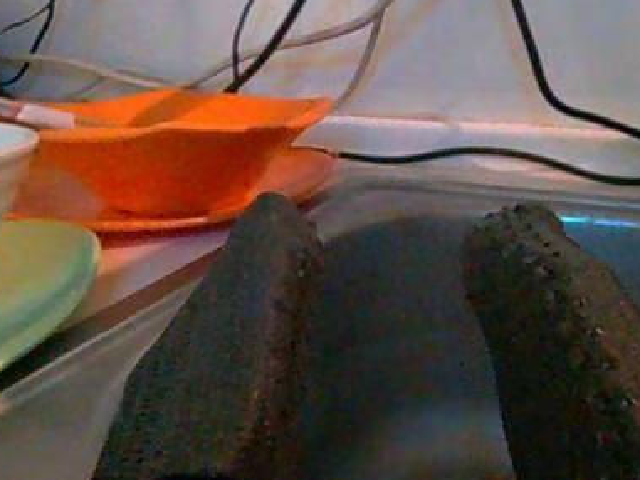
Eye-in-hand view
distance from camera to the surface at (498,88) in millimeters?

506

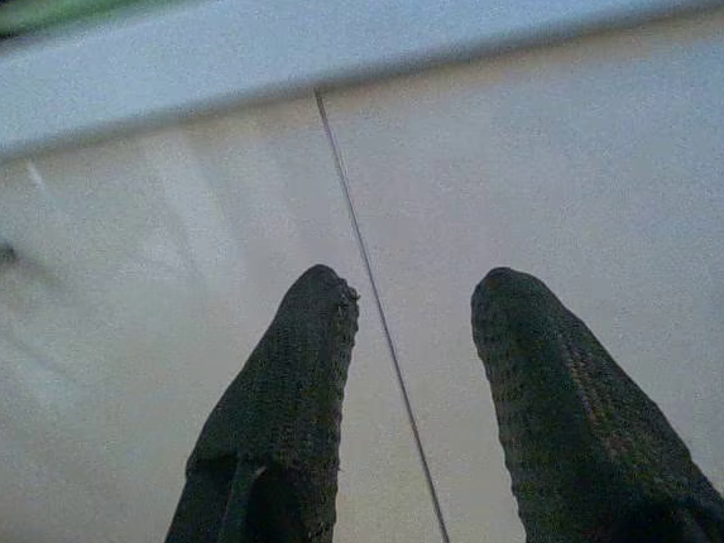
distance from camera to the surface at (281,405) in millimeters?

65

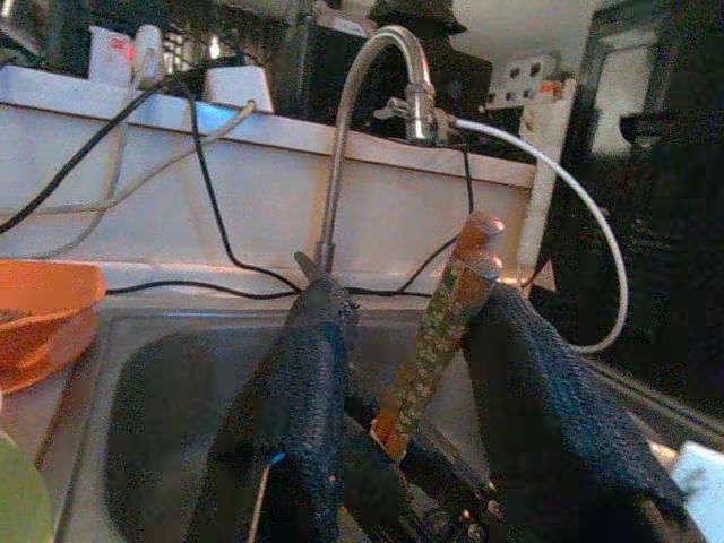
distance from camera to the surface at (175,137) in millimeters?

528

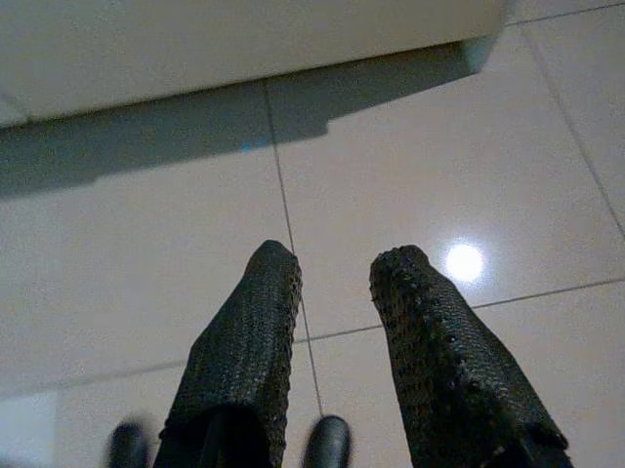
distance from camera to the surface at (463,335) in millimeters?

65

